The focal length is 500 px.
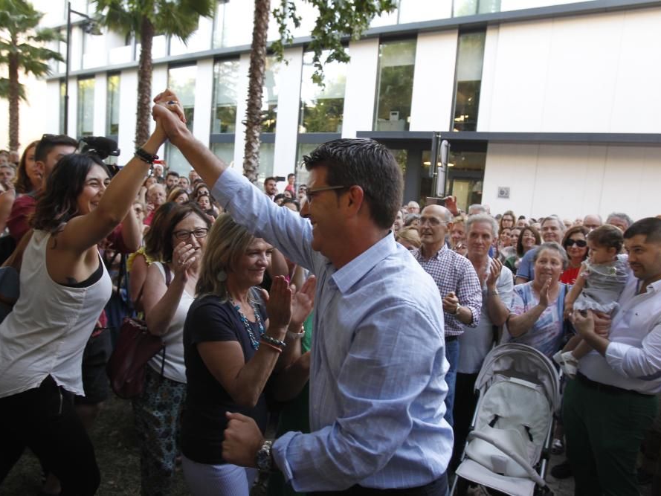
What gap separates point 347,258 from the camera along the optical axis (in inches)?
63.4

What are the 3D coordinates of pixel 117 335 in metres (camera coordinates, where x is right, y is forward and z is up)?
(-1.77, 4.06, -0.72)

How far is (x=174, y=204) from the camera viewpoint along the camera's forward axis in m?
3.32

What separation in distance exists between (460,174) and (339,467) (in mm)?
18060

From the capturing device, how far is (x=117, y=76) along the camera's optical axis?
27783 mm

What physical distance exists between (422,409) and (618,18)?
17604 millimetres

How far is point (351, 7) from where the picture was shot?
8.84 metres

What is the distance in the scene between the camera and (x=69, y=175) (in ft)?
7.65

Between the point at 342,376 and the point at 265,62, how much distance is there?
1006 centimetres

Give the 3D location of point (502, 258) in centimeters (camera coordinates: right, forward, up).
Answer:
(260, 754, -16)

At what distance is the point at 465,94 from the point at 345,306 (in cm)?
1763

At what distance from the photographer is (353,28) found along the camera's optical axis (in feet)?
30.6

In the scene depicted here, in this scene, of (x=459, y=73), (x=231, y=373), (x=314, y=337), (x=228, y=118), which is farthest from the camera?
(x=228, y=118)

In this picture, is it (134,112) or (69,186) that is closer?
(69,186)

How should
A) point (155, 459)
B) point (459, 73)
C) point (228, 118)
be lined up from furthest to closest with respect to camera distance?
point (228, 118), point (459, 73), point (155, 459)

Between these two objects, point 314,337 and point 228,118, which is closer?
point 314,337

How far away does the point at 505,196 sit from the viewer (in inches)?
679

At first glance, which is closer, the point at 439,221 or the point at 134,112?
the point at 439,221

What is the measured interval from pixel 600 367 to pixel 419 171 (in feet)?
53.3

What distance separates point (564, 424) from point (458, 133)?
14.9 m

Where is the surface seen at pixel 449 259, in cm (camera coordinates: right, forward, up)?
(100, 419, -10)

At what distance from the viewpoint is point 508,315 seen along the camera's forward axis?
4.15m

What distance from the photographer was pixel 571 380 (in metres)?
3.68
